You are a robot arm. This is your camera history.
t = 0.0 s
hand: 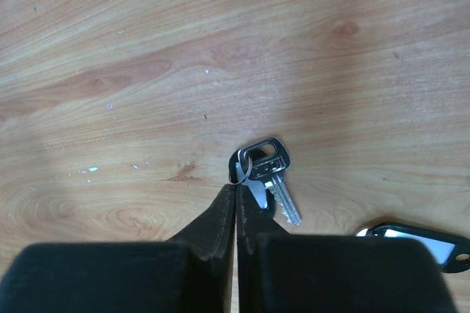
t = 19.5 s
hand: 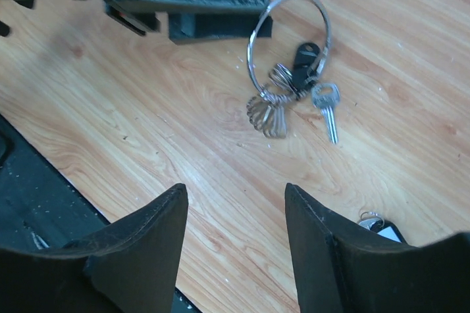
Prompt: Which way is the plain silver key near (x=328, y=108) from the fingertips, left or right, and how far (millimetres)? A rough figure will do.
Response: Roughly 87 mm right.

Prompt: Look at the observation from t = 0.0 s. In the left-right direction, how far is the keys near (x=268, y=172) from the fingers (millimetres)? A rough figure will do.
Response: Looks like 22 mm right.

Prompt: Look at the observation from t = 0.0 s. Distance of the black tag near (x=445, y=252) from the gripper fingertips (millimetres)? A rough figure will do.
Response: Distance is 109 mm.

